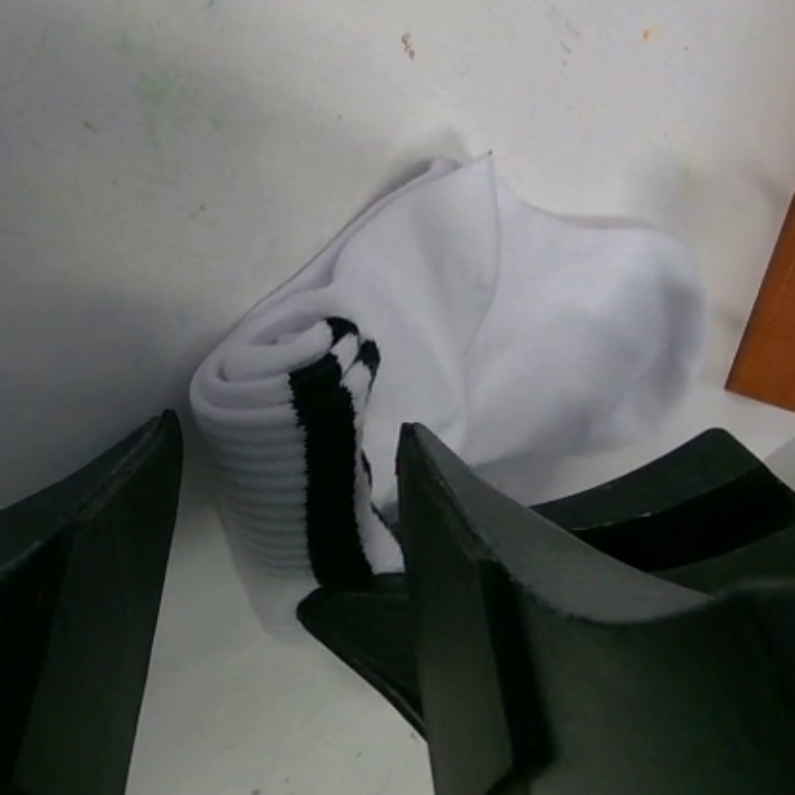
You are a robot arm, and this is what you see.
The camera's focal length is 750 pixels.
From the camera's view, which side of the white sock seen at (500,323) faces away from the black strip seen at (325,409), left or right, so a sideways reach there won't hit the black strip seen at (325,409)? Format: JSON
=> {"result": "right"}
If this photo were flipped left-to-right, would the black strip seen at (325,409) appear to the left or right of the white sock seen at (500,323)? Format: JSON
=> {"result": "right"}
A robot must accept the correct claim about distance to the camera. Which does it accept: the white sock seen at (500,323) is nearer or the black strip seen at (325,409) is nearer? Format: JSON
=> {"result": "the black strip is nearer"}
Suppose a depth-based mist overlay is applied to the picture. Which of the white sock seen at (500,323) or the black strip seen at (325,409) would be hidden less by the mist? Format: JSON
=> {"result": "the black strip"}
